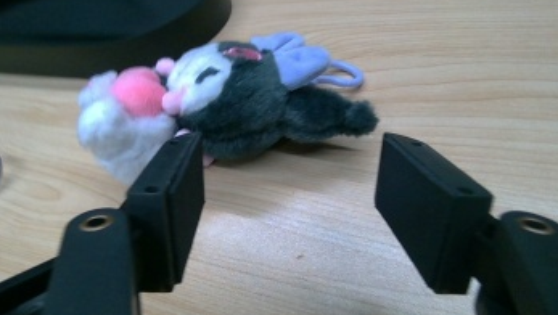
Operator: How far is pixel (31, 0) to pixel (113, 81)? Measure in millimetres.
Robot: 307mm
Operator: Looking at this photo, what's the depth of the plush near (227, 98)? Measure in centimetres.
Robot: 15.3cm
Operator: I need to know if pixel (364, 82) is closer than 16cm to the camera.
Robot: No
